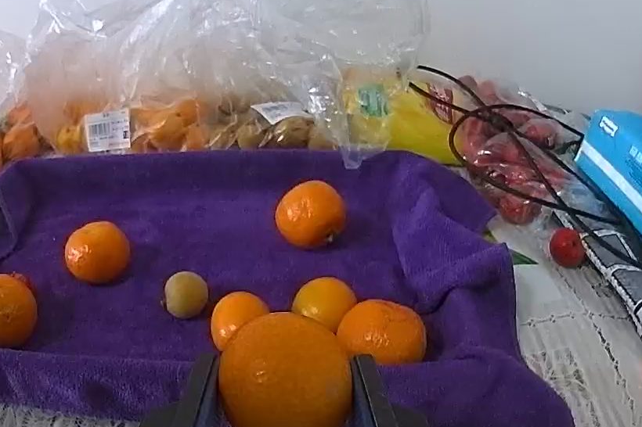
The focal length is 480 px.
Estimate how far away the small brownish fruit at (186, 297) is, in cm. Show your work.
Physical span: about 2.6 cm
Edges: (186, 271), (186, 319)
Span in the image = 319 - 271 = 48 px
Distance from the camera = focal length * physical span / span in the image = 480 * 2.6 / 48 = 26.0 cm
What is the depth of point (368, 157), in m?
0.35
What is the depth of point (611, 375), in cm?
21.9
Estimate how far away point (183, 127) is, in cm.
41.2
